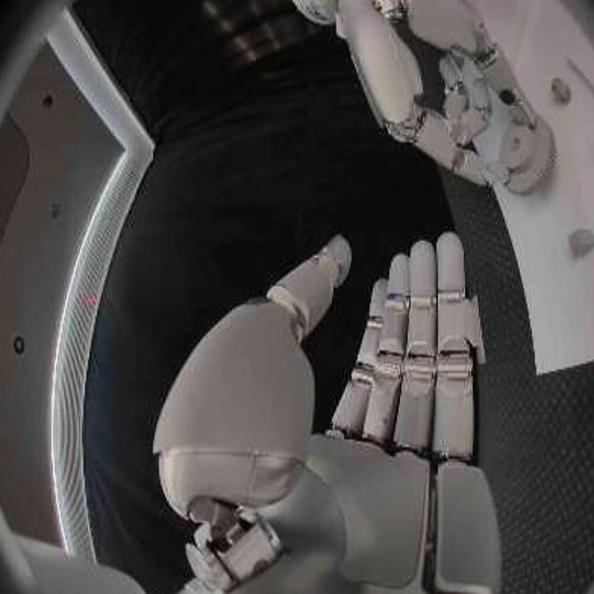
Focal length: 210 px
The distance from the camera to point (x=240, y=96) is 108.7 centimeters.
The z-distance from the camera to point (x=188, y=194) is 99.8 centimeters.
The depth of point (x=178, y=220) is 95.1 centimeters.
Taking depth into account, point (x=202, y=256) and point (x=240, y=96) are 94.3 centimeters apart.
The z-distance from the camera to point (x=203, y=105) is 115.6 centimeters.
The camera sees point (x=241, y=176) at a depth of 87.1 centimeters.
